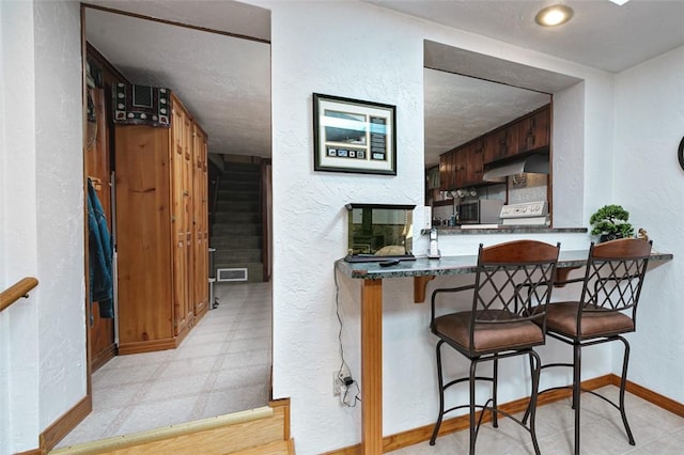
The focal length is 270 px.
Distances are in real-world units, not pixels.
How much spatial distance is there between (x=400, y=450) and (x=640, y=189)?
2.44 metres

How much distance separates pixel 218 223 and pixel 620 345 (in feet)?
19.8

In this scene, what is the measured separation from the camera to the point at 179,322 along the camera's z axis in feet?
7.88

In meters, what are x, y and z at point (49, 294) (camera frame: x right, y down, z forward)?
(-1.33, 0.30, 1.23)

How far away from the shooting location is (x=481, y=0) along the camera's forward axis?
1418mm

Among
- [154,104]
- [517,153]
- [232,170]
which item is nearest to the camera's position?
[154,104]

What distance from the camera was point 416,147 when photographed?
1.58 metres

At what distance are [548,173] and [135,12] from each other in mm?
3121

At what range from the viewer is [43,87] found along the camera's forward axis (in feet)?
3.97

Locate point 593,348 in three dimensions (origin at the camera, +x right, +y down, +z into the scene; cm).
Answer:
(193, 93, 208)

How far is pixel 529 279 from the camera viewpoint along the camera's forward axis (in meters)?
1.18

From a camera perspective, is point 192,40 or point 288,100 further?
point 192,40

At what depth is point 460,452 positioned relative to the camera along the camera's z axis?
1500mm

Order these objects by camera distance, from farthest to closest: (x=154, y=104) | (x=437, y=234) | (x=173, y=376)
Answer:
(x=154, y=104)
(x=173, y=376)
(x=437, y=234)

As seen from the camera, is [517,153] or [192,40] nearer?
[192,40]

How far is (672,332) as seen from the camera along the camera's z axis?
183cm

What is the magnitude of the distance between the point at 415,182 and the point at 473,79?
51.9 inches

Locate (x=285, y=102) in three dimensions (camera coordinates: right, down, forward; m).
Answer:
(-0.28, -0.63, 1.37)

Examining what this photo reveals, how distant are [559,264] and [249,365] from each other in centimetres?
207

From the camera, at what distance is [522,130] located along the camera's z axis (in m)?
2.87

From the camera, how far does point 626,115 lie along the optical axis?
2053 mm

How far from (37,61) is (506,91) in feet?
10.1

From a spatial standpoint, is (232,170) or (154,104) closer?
(154,104)
